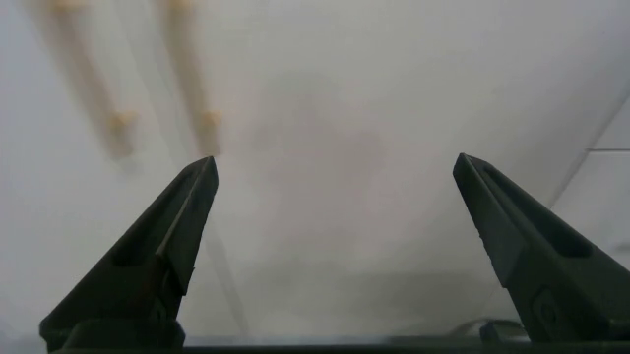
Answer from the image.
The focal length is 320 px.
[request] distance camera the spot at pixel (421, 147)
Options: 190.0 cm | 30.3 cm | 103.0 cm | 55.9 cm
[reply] 30.3 cm
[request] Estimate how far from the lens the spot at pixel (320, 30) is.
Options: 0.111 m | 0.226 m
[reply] 0.226 m
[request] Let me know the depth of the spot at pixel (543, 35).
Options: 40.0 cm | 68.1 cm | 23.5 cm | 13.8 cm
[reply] 23.5 cm
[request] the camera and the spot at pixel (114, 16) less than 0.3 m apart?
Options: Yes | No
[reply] Yes
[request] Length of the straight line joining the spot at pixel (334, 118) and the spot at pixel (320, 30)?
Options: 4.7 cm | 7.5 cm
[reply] 7.5 cm
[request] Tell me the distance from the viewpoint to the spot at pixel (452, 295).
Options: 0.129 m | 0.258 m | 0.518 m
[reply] 0.518 m
